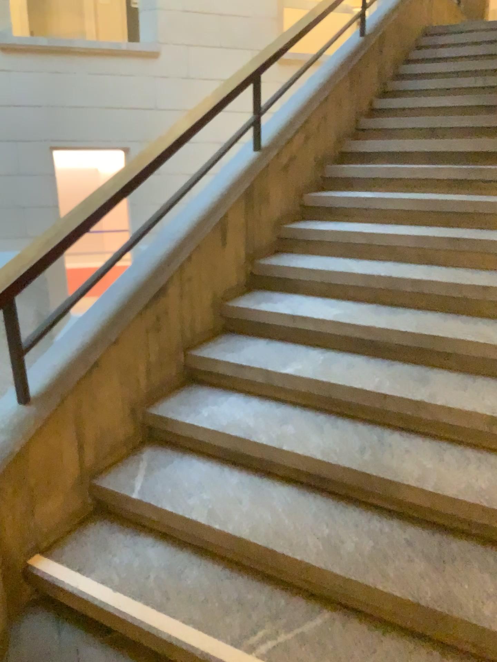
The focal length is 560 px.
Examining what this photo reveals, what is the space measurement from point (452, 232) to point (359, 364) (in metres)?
1.06

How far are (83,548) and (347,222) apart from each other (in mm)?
2162

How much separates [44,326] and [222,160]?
1.27 meters

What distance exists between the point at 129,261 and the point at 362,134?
2360mm

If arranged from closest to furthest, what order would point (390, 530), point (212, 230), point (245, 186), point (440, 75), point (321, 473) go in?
point (390, 530) < point (321, 473) < point (212, 230) < point (245, 186) < point (440, 75)

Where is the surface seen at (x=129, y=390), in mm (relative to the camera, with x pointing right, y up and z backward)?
(-475, -269, -2244)

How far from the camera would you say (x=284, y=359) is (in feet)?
7.98

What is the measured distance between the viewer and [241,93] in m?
2.84

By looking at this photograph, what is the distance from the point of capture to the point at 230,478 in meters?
2.10

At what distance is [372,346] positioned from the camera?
2.42m

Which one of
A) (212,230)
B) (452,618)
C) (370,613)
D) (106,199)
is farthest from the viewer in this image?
(212,230)

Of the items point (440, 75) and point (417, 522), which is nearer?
point (417, 522)

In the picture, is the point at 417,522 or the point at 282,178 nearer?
the point at 417,522

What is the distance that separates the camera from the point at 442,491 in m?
1.75

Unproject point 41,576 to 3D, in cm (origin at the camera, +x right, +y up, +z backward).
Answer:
(-68, -84, -184)

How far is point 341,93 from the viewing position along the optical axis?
12.5ft

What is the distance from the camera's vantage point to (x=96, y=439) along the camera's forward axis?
6.90ft

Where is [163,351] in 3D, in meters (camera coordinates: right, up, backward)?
(-0.37, -0.12, -2.41)

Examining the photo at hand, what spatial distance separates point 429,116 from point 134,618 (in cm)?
370

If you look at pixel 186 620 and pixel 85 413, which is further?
pixel 85 413

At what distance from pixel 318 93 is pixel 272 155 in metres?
0.84

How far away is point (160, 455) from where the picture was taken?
2.25 metres

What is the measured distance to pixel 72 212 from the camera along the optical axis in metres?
2.00
